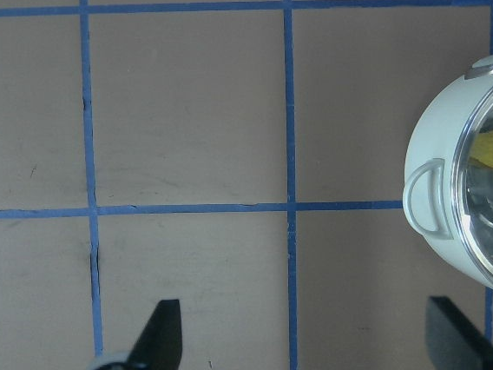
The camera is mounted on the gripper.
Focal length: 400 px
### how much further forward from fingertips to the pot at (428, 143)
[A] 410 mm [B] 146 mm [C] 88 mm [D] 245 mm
[D]

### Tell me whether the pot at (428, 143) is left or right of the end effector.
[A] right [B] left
[A]

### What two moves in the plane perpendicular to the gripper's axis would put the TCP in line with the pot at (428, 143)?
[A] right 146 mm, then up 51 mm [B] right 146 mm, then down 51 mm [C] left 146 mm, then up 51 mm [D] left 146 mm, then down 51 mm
[A]

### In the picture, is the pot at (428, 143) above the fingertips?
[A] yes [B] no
[A]

